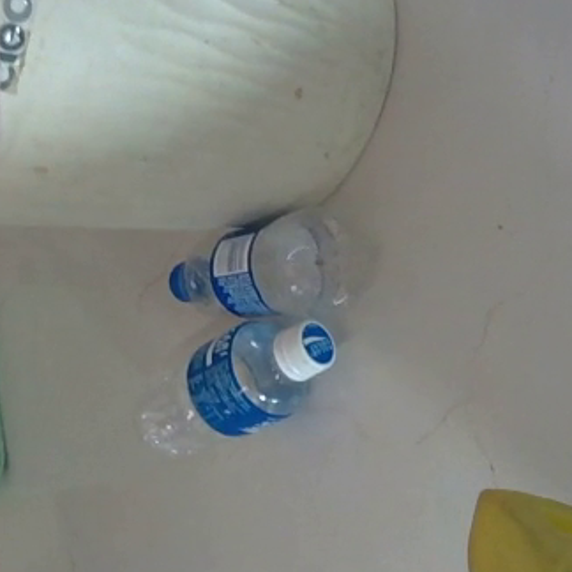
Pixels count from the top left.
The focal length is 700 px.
> By how much should the gripper move forward to bring its tips level with the bottle located at (x=246, y=378) (millimetres)? Answer in JSON.
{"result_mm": 266}
> do i go right to grab the bottle located at (x=246, y=378)? Answer in JSON.
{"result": true}
